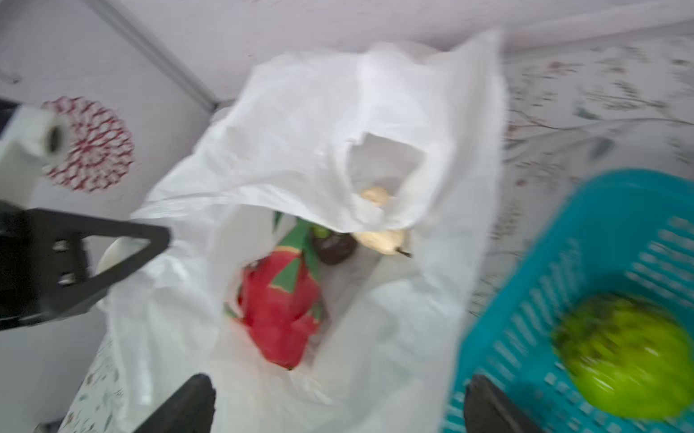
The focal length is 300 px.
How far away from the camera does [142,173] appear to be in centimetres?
68.7

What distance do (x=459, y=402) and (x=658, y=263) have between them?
0.559 feet

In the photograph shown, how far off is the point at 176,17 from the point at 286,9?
247 millimetres

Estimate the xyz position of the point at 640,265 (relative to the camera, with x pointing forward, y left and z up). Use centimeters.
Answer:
(23.2, -22.1, -3.5)

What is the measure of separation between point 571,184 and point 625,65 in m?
0.141

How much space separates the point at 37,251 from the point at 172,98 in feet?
2.241

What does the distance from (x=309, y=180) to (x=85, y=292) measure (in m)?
0.163

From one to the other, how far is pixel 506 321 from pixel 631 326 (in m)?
0.073

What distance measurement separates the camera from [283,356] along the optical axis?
1.038ft

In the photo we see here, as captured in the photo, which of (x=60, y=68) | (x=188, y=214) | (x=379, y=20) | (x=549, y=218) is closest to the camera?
(x=188, y=214)

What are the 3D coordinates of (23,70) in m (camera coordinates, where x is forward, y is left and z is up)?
(0.520, 0.570, 0.239)

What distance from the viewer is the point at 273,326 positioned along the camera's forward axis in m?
0.317

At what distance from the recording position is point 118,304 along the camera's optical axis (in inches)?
8.34

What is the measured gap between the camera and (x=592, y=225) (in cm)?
21.5

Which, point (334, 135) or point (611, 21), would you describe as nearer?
point (334, 135)

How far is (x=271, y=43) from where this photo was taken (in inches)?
22.35

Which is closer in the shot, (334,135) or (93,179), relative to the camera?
(334,135)

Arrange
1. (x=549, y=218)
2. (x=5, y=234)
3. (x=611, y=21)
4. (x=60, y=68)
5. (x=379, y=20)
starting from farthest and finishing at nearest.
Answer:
1. (x=60, y=68)
2. (x=379, y=20)
3. (x=611, y=21)
4. (x=549, y=218)
5. (x=5, y=234)

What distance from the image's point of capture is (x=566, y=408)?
0.241 meters

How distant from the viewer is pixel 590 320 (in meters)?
0.210

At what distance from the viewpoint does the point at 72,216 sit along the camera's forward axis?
18.8 centimetres

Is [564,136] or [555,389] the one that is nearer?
[555,389]

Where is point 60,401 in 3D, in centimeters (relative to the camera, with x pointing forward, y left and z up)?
(61.6, 61.5, -37.0)
